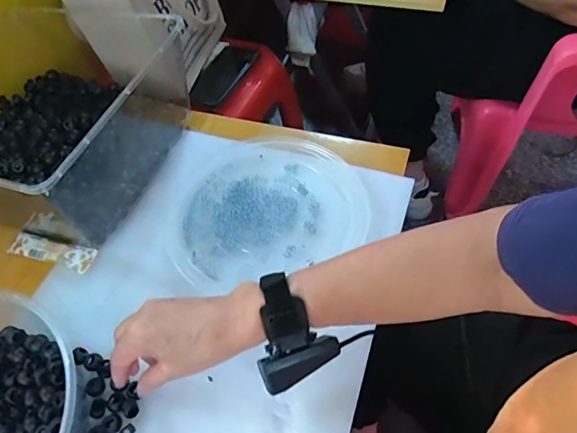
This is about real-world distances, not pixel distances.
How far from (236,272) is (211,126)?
26.0cm

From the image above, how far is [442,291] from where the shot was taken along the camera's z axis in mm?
365

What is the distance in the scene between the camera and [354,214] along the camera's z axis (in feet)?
1.801

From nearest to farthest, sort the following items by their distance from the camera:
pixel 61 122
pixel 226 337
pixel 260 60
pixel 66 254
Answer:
pixel 226 337
pixel 66 254
pixel 61 122
pixel 260 60

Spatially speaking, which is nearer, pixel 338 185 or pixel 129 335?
pixel 129 335

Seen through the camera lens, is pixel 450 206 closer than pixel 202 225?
No

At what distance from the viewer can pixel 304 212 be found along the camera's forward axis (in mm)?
550

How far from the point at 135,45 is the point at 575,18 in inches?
26.44

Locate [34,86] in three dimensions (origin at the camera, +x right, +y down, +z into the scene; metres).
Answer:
(-0.401, -0.205, 0.675)

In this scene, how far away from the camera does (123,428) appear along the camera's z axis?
1.375ft

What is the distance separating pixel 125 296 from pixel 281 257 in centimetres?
18.9

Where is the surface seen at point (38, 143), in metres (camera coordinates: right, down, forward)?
(-0.340, -0.099, 0.582)

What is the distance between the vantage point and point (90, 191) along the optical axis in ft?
1.831

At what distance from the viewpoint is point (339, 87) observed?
1092 mm

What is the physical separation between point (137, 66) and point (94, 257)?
13.40 inches

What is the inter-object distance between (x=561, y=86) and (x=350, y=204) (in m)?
0.478

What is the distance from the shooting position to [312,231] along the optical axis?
1.755 feet

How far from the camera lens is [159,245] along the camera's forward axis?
1.755ft

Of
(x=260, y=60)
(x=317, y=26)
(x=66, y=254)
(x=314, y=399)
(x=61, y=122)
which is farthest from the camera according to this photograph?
(x=317, y=26)

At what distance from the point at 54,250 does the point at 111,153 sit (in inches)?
5.72

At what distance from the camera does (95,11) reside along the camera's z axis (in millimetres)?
649

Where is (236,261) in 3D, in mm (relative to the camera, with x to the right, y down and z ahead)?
(-62, 53, 519)

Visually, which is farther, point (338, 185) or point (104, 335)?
point (338, 185)
